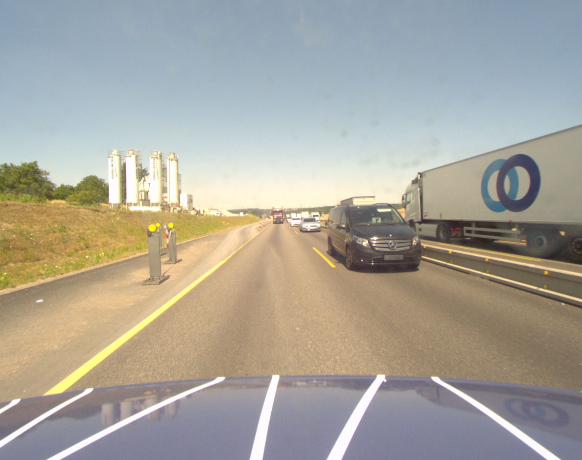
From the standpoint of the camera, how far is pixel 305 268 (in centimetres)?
1003

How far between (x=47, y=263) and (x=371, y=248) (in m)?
13.5

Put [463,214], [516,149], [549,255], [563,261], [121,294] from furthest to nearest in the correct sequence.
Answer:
[463,214] > [549,255] > [516,149] > [563,261] > [121,294]

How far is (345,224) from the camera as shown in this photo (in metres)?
12.0

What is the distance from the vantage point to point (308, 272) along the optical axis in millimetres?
9492

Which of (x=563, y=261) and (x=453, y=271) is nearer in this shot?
(x=453, y=271)

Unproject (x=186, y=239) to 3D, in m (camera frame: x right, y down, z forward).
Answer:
(-8.78, 0.79, 25.39)

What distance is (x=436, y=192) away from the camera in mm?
16664

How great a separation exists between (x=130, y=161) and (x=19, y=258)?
71000 millimetres

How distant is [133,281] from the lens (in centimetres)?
866

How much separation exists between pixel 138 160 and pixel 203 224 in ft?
138

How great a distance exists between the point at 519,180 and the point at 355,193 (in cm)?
2390

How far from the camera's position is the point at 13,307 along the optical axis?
631 cm

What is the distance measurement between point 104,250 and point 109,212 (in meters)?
8.73

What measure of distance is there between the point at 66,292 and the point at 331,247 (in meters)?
8.12

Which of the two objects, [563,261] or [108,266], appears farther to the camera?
[108,266]

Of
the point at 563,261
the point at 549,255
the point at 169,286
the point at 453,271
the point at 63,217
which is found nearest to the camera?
the point at 169,286

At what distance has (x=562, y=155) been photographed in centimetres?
934

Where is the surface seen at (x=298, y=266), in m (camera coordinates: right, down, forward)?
(0.21, 1.22, 10.52)

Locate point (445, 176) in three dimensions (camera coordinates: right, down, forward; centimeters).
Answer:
(753, -264, 1568)

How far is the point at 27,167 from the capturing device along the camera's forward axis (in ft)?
247

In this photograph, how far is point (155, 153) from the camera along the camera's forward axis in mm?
77448

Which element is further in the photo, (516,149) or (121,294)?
(516,149)
